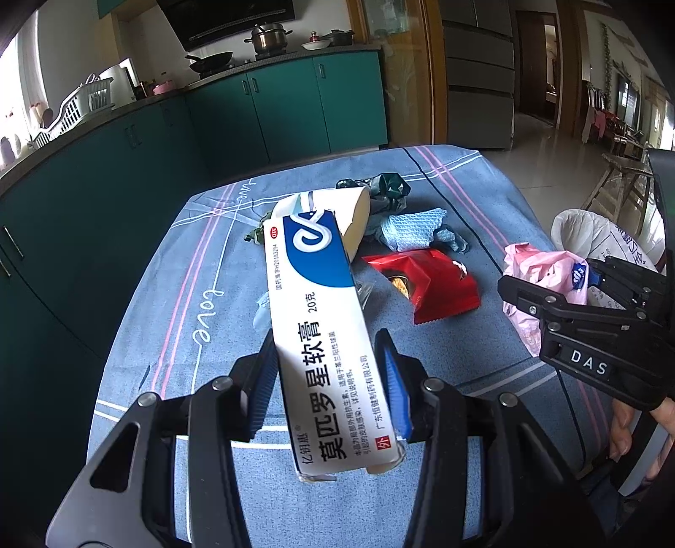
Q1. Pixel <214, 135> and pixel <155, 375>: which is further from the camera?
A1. pixel <214, 135>

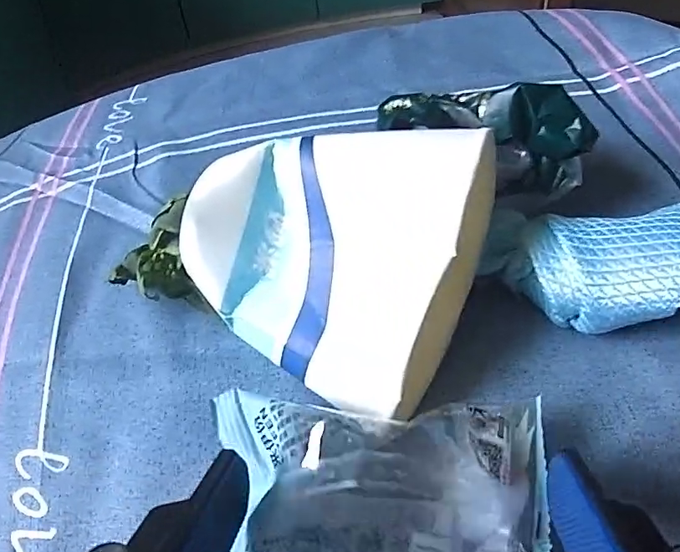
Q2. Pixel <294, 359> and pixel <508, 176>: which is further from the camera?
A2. pixel <508, 176>

